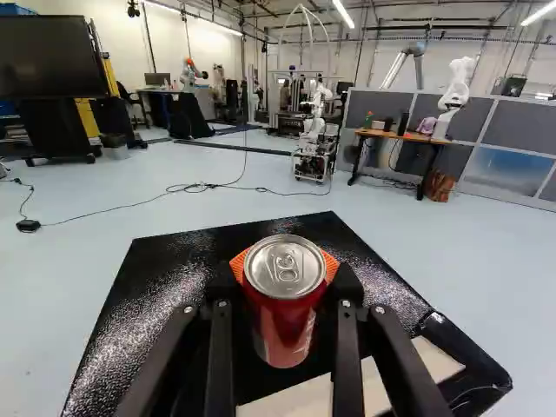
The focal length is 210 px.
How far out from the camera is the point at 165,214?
6.810 feet

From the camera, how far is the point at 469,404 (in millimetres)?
223

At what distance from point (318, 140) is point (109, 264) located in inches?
105.39

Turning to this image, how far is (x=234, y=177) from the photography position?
9.981ft

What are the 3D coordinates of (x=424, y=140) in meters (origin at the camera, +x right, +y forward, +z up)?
(1.585, 2.357, 0.877)

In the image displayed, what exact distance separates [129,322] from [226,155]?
4.07m

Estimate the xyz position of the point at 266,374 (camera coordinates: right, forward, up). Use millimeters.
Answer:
(-22, 234, -178)

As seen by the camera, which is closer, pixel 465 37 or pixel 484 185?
pixel 484 185

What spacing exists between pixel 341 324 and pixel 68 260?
2.09 metres

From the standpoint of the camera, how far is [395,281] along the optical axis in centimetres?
36.3

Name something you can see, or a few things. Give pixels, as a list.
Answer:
- upright red can [283, 304]

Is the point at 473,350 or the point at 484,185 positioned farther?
the point at 484,185

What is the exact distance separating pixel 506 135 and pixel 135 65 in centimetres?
791.6

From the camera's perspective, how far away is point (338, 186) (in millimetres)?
2944

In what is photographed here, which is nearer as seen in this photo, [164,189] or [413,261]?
[413,261]

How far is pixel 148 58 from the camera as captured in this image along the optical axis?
560.1cm

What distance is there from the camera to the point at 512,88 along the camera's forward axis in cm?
233.3

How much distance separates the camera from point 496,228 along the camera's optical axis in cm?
211.7
